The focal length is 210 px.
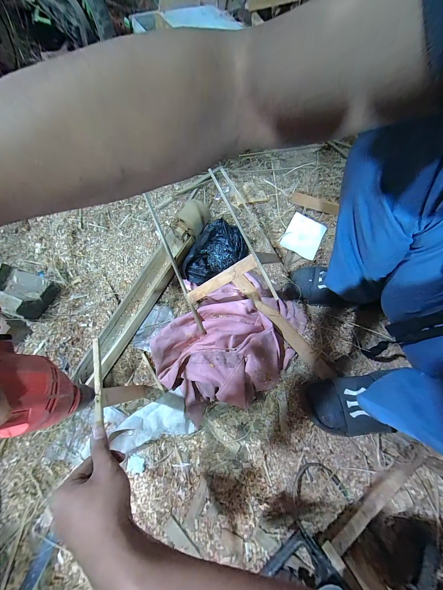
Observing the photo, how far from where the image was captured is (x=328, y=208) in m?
0.65

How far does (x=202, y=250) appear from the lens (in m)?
0.60

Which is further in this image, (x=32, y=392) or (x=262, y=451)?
(x=262, y=451)

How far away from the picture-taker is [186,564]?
0.18m

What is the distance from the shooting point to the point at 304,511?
40.9 cm

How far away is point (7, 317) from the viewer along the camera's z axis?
52.9 cm

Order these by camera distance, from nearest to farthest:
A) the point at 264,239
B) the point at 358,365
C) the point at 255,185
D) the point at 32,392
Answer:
the point at 32,392, the point at 358,365, the point at 264,239, the point at 255,185

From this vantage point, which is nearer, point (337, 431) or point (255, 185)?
point (337, 431)

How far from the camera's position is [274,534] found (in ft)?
1.30

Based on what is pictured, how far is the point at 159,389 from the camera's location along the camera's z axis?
0.50 metres

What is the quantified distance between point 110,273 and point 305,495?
72.2 centimetres

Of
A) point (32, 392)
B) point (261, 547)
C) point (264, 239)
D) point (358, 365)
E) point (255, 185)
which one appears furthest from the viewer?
point (255, 185)

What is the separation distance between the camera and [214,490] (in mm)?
422

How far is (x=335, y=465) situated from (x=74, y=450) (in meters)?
0.55

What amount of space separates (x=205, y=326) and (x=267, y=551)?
1.442ft

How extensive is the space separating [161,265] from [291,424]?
0.51 m

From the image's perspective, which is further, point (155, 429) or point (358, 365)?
point (358, 365)

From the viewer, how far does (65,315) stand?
563 millimetres

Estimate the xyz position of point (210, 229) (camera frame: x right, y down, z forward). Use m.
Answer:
(-0.033, -0.194, 0.600)

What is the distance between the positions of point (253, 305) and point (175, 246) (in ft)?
0.96

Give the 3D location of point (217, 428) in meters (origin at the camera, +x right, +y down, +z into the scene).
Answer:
(-0.010, 0.293, 0.458)

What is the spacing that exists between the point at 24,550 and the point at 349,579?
591 mm

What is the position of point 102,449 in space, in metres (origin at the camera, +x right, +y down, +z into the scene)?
(-0.156, 0.202, 0.271)
